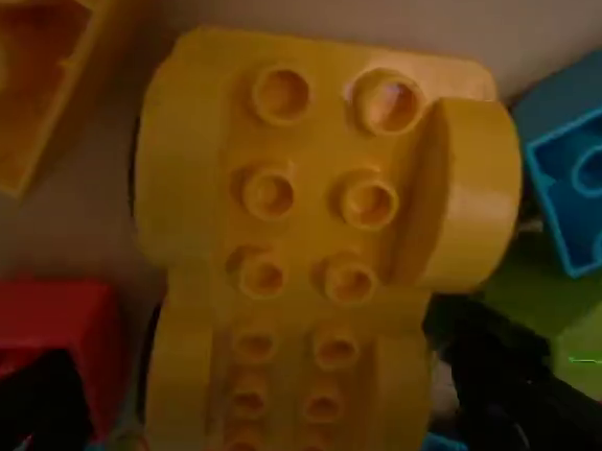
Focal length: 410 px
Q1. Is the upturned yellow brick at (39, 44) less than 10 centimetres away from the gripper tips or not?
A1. Yes.

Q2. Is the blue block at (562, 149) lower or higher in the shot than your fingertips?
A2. The blue block at (562, 149) is higher in the shot.

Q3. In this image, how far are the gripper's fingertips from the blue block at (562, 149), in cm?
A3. It measures 7.0 centimetres.

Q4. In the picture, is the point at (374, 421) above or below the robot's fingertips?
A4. The point at (374, 421) appears below the robot's fingertips in the picture.

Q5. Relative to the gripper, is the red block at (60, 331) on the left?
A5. Yes.

